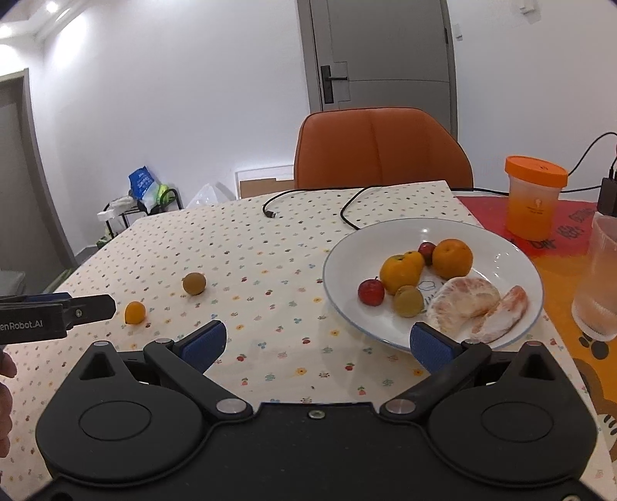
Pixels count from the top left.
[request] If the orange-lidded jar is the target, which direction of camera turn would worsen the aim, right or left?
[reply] Left.
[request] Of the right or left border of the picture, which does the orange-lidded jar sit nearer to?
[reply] Right.
